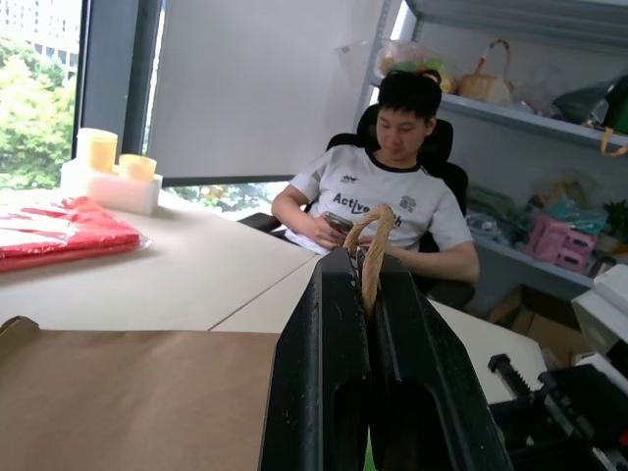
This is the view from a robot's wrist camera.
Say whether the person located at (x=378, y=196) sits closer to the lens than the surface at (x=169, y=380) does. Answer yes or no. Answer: no
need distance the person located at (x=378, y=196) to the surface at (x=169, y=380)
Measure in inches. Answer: 36.1 inches
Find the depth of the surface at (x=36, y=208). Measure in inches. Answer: 20.4 inches
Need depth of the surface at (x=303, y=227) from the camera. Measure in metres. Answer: 1.075 metres
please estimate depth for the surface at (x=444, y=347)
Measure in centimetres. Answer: 6.5 centimetres
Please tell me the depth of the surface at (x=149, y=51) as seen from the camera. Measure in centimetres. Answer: 93.7 centimetres
